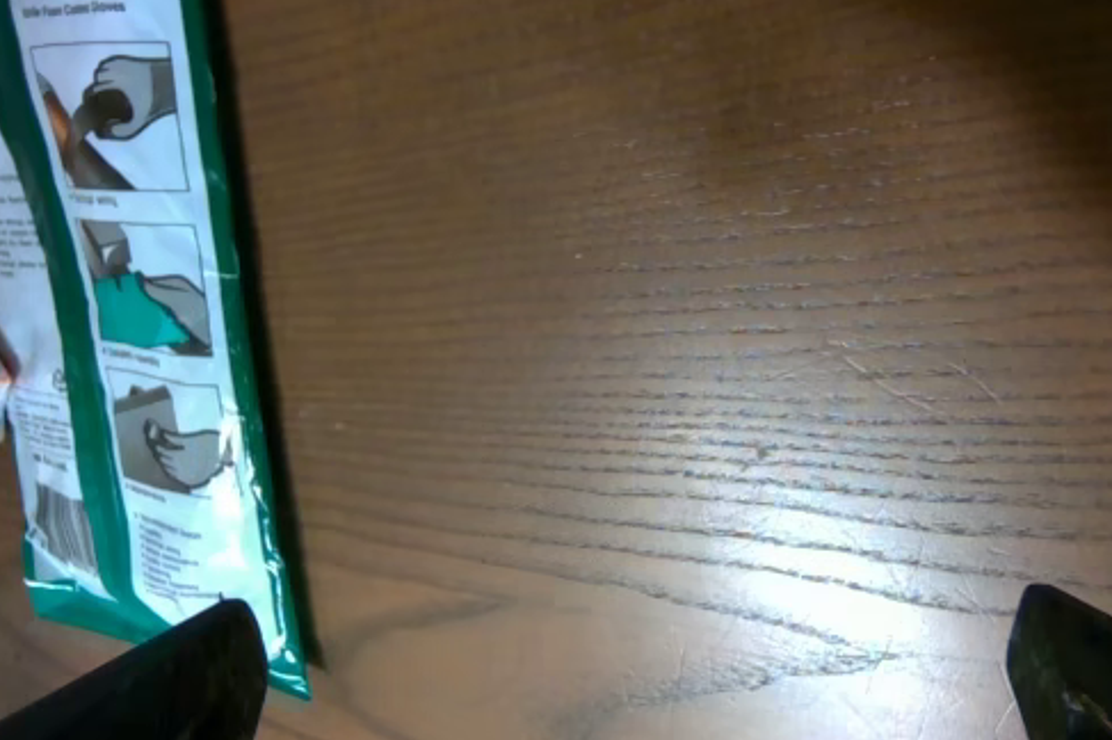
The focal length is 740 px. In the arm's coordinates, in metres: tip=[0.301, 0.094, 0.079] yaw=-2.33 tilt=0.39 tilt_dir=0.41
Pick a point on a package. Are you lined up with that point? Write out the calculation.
Package: at (97, 202)
Where the gripper would land: (760, 435)
Error right in the image ≈ -0.195 m
Error up in the image ≈ 0.053 m
Image right, in the arm's axes = (cos(yaw), sin(yaw)) = (cos(-2.33), sin(-2.33)) = (-0.688, -0.725)
Image up, in the arm's axes = (-sin(yaw), cos(yaw)) = (0.725, -0.688)
Move = error right * image right + error up * image up = -0.195 * (-0.688, -0.725) + 0.053 * (0.725, -0.688) = (0.173, 0.105) m
New position = tip + move = (0.301, 0.094) + (0.173, 0.105) = (0.474, 0.199) m
Length of the move = sqrt(0.173^2 + 0.105^2) = 0.202 m
Lined up (within 0.02 m)? 0.202 >= 0.02, so no
